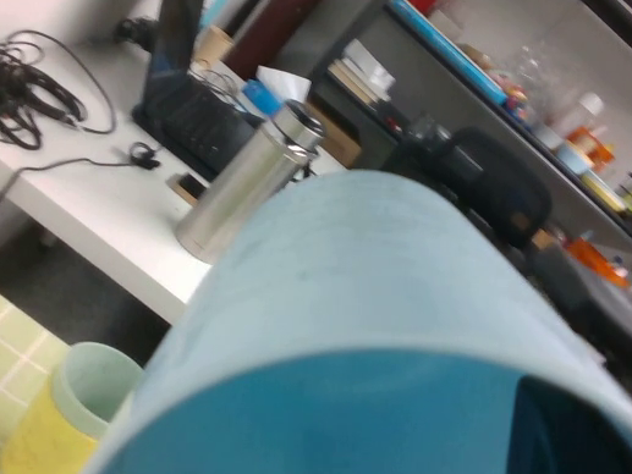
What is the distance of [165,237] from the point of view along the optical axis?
1119 millimetres

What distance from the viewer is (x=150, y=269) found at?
3.282ft

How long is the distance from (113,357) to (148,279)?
0.401 metres

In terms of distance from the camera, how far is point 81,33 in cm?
140.0

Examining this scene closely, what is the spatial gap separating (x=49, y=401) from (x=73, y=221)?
18.91 inches

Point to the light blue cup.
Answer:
(366, 309)

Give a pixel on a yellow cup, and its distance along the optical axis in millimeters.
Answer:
(54, 439), 535 millimeters

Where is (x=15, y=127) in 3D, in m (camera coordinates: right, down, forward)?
(-0.429, -0.156, 1.059)

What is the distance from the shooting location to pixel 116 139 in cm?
130.0

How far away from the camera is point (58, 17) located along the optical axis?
126.6cm

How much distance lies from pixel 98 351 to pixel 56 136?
0.654m

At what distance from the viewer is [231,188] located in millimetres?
1117

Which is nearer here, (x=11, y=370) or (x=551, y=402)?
(x=551, y=402)

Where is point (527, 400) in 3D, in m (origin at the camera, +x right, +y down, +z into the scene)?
(0.031, 0.024, 0.111)

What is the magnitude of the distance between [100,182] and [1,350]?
19.00 inches

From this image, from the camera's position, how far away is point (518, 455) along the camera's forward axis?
11.5cm

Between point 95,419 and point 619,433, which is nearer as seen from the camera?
point 619,433

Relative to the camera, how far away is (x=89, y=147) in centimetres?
119.6

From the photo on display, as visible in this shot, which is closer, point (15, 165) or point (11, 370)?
point (11, 370)
